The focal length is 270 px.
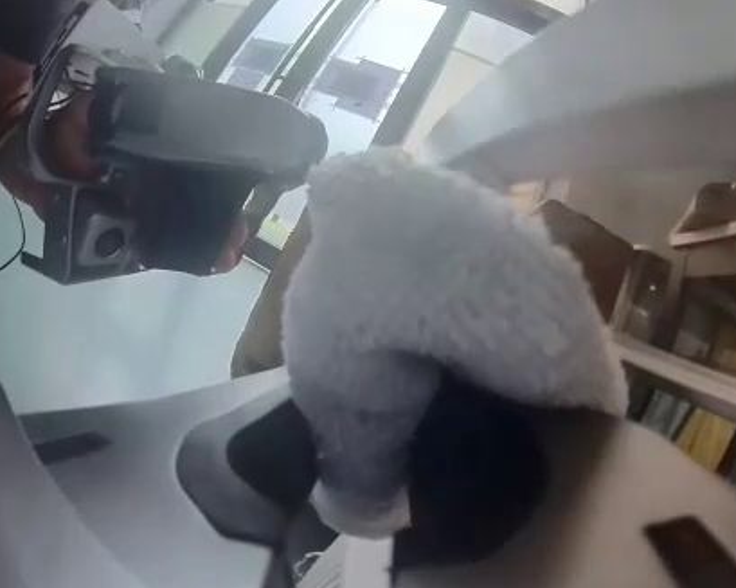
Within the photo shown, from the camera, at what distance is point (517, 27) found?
1.118 metres

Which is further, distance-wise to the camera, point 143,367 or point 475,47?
point 143,367

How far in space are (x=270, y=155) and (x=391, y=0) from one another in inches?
95.48

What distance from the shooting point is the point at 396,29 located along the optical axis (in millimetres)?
1324

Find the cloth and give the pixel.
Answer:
(434, 310)

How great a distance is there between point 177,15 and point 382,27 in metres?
2.158

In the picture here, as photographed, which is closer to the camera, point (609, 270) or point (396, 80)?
point (609, 270)

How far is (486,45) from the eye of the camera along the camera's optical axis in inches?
46.71

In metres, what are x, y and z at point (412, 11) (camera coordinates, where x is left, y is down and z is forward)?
(-0.349, -1.984, 1.270)

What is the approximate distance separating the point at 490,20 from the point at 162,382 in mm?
3481

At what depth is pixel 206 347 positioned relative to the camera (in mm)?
1688

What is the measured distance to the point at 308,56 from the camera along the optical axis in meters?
1.439

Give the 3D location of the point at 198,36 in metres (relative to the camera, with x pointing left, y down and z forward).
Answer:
(1.514, -2.136, 1.433)

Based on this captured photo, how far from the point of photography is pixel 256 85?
150.8 cm

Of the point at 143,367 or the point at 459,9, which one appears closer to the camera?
the point at 459,9

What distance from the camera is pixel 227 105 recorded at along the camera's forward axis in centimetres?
6.7

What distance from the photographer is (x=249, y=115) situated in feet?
0.229

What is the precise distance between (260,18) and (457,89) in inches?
70.07
